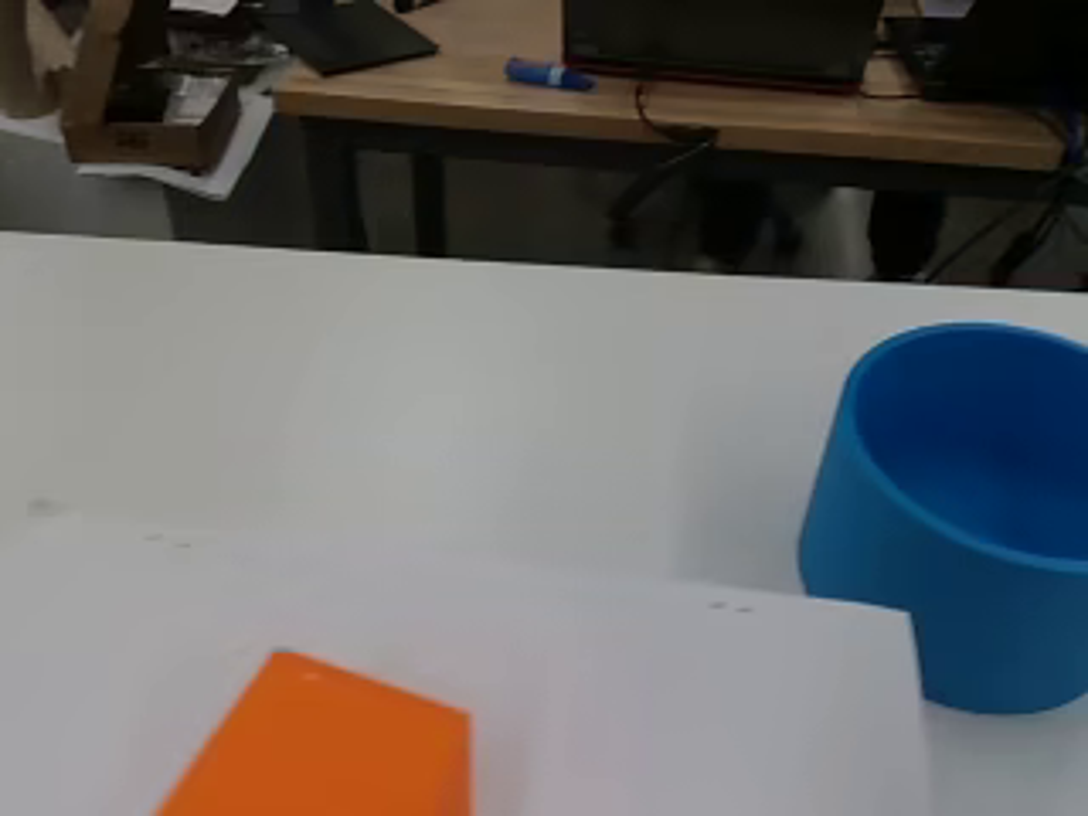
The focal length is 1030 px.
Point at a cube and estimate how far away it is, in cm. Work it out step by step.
Position in the image: (324, 749)
Opposite edges: (212, 734), (470, 734)
Size in pixels = 470 − 212 = 258 px
Real size ≈ 5.8 cm
Depth = focal length × real size / size in pixels = 1030 × 5.8 / 258 = 23.2 cm
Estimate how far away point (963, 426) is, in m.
0.575
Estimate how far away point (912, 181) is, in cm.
124.7
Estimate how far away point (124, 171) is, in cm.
155.8
